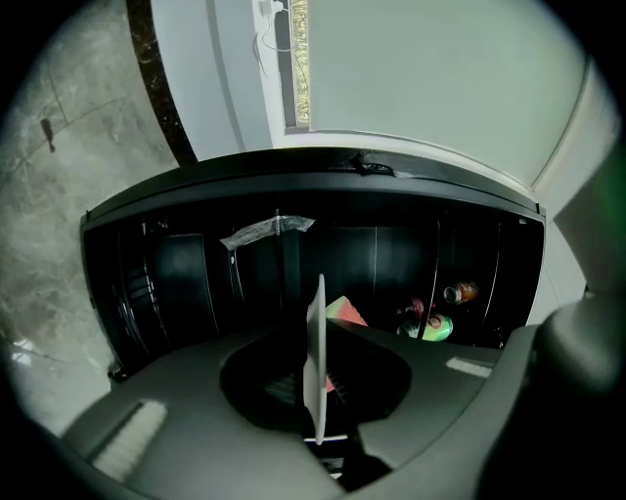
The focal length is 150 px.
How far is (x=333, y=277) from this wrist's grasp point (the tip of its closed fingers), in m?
0.293

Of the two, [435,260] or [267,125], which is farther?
[267,125]

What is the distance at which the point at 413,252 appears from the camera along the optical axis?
1.326 feet

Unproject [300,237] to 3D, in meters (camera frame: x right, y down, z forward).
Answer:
(-0.032, -0.026, 0.384)

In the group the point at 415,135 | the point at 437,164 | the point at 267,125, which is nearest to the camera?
the point at 437,164

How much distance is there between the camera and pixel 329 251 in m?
0.393

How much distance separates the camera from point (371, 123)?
437 mm

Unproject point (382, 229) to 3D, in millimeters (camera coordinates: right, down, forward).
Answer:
(198, -50, 394)

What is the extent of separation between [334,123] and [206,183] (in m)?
0.558

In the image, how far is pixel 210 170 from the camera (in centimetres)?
8.9

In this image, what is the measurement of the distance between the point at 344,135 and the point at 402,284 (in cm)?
57.2

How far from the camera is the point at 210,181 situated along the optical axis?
91 millimetres

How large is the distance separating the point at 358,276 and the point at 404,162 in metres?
0.349

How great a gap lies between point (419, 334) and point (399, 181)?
0.847 feet

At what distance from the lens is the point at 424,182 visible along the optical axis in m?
0.095

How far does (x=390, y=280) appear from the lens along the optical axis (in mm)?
407

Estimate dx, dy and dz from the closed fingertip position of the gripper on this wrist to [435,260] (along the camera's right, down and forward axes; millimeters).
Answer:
(170, -35, 69)

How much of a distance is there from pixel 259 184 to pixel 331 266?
0.329 m

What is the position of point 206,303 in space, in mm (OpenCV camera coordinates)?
(-246, 130, 288)

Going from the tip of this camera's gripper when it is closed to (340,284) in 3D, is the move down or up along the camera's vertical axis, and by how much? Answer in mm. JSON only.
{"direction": "down", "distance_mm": 51}

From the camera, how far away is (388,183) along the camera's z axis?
95mm

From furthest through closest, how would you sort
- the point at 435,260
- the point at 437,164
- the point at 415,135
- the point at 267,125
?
the point at 415,135, the point at 267,125, the point at 435,260, the point at 437,164

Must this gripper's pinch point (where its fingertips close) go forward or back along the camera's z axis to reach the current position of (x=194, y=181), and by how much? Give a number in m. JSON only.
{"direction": "back", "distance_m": 0.021}

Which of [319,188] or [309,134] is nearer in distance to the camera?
[319,188]

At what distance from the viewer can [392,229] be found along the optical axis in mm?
396

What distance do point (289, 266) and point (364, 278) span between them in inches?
8.44
